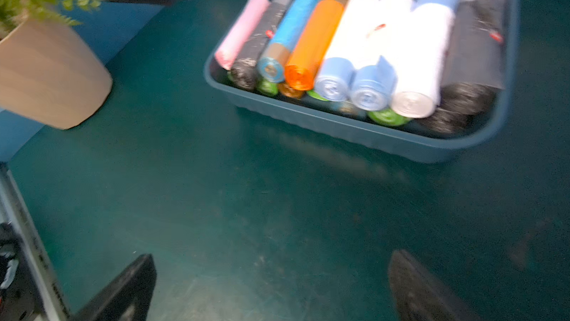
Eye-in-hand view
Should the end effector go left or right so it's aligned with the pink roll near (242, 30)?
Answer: My answer: left.
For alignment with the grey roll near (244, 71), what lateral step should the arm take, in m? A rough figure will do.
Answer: Something like 0.03 meters left.
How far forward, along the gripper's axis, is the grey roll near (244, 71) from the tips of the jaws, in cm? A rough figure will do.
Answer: Close to 28 centimeters.
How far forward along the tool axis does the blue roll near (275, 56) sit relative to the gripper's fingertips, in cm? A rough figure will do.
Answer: Looks like 27 centimeters.
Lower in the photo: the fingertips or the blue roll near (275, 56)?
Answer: In the photo, the fingertips appear lower than the blue roll near (275, 56).
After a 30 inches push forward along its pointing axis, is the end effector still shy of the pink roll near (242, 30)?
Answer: nope
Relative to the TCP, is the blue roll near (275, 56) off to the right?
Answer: yep
